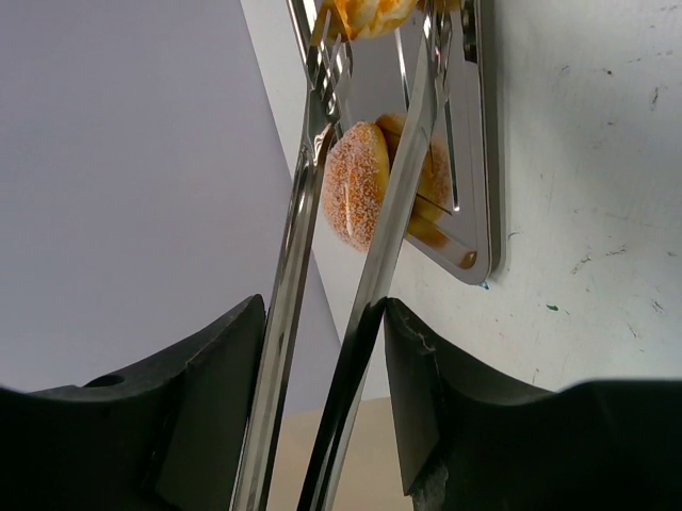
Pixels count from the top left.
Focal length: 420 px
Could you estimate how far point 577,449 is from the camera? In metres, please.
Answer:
0.035 m
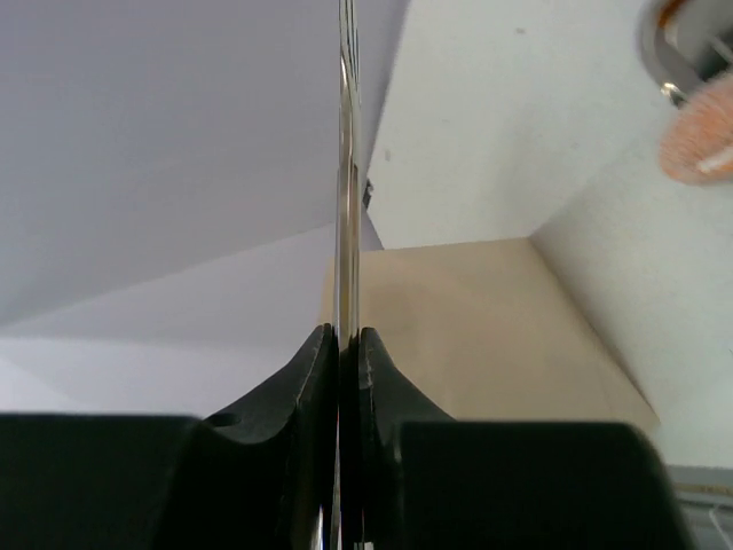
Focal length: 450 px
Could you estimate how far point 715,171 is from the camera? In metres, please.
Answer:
0.297 m
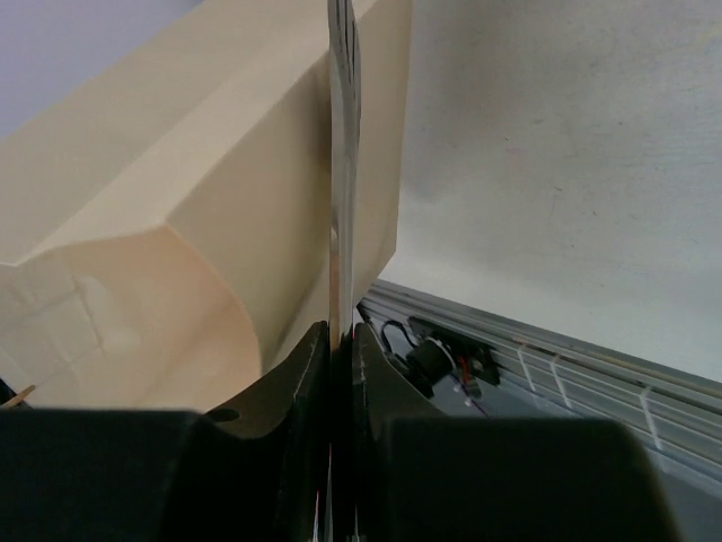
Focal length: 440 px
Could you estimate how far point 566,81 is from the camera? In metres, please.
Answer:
0.284 m
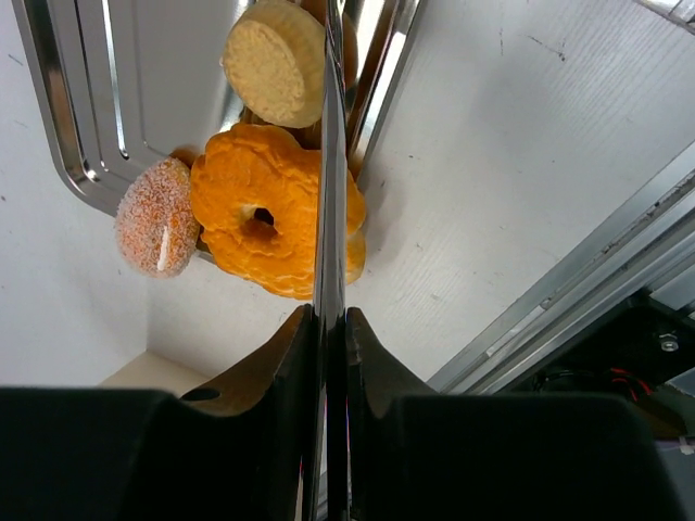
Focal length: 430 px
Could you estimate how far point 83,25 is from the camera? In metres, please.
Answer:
0.287 m
